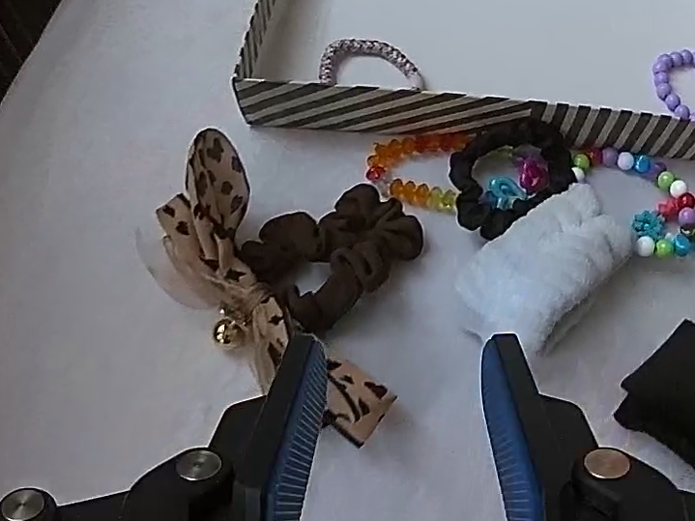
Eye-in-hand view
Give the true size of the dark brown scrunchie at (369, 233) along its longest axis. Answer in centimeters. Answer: 6.6 cm
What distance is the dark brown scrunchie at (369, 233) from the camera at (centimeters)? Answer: 25.8 cm
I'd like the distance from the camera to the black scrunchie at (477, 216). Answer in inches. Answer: 10.4 in
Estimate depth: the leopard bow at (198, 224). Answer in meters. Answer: 0.241 m
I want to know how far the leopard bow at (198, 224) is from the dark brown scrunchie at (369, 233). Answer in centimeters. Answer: 7.4 cm
